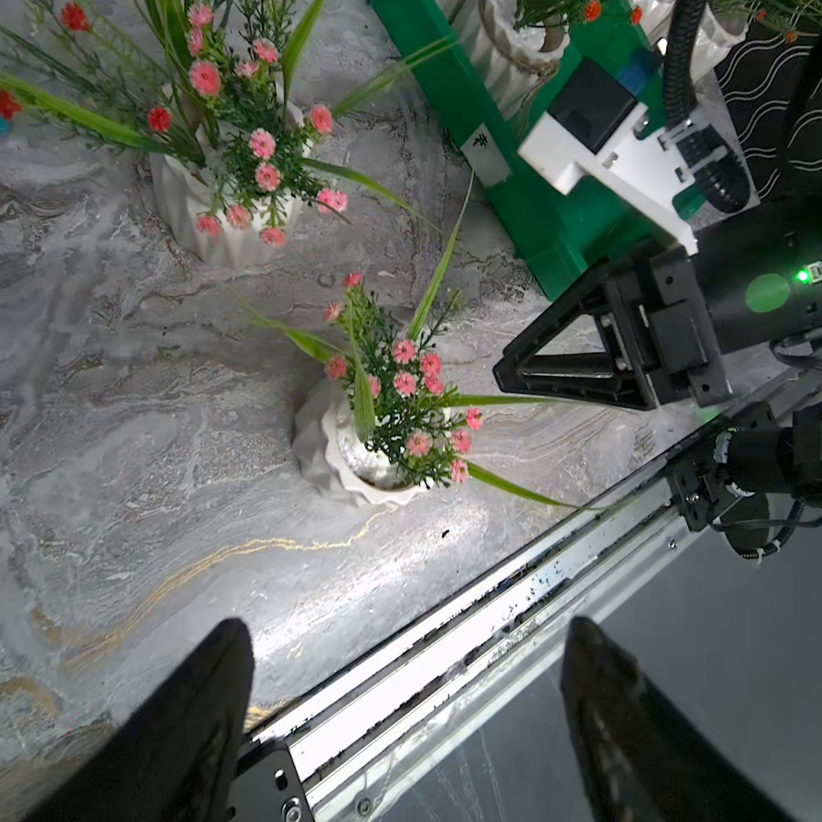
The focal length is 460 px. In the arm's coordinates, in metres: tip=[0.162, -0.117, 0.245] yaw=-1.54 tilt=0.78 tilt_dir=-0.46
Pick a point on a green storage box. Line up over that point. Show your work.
Green storage box: pixel (531, 206)
Where the gripper would land: (259, 538)
Gap right in the picture ≈ 0.200 m
Gap up in the picture ≈ 0.249 m
Picture right, in the arm's axes = (cos(yaw), sin(yaw)) = (cos(-1.54), sin(-1.54)) = (0.031, -1.000)
Picture up, in the arm's axes = (-sin(yaw), cos(yaw)) = (1.000, 0.031)
Move = gap right × picture right + gap up × picture up = 0.200 × (0.031, -1.000) + 0.249 × (1.000, 0.031) = (0.255, -0.192) m
Goal = tip + move = (0.162, -0.117) + (0.255, -0.192) = (0.417, -0.309) m
Distance to move = √(0.255² + (-0.192)²) = 0.319 m
Already lined up (within 0.02 m)? 0.319 ≥ 0.02, so no
